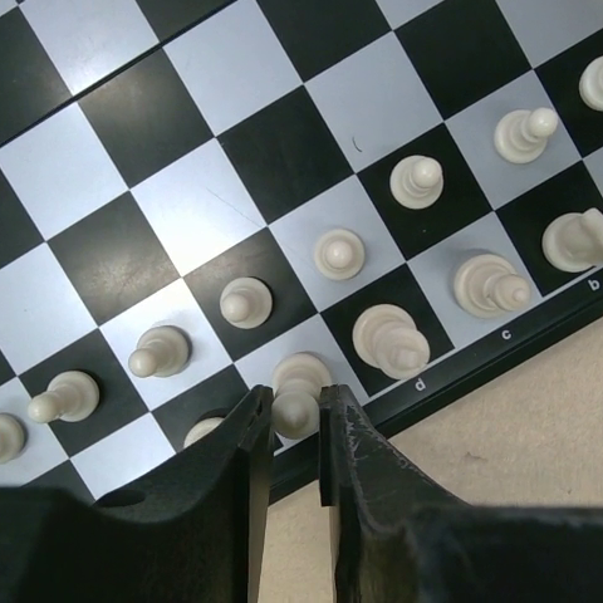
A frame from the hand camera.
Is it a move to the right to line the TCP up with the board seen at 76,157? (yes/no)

No.

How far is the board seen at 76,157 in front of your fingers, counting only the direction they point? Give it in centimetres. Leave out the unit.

6.5

